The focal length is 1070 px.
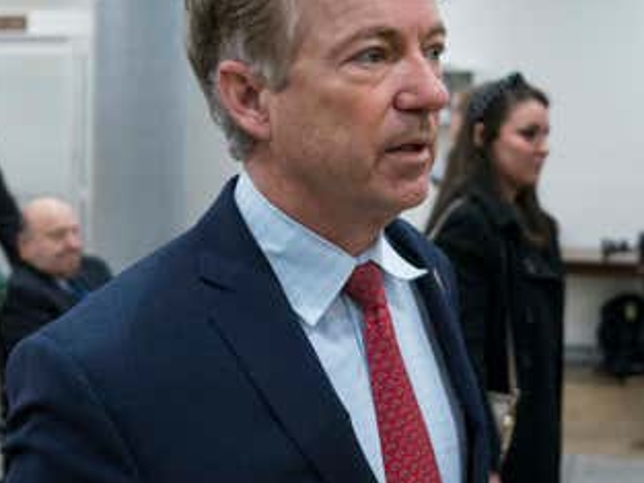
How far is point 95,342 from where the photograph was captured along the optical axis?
36.2 inches

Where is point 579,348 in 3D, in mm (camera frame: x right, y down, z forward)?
(1770, 737, 7314)

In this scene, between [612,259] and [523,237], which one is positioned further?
[612,259]

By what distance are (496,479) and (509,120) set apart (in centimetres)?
82

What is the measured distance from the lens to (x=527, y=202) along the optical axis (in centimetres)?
260

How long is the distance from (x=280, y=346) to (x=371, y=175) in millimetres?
182

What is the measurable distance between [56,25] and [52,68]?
35 cm

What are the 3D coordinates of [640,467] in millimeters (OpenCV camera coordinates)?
(1472, 1044, 4904)

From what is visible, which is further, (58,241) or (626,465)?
(626,465)

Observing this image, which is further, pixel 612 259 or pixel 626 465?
pixel 612 259

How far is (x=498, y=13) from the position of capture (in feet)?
23.7

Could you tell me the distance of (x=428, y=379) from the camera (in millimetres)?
1170

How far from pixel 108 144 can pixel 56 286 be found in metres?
3.70

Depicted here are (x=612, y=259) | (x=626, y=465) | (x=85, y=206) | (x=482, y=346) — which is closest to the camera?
(x=482, y=346)

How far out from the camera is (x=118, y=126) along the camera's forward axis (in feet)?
22.3

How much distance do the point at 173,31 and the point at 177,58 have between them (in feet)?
0.56

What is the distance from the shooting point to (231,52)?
1061 millimetres

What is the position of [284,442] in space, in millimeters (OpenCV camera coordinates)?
(-31, 172, 926)

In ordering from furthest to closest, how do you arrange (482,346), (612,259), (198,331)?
(612,259) > (482,346) > (198,331)

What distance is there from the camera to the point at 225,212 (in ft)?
3.47

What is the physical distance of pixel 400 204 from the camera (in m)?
1.03

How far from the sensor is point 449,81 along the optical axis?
725cm

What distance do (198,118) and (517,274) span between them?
555 cm
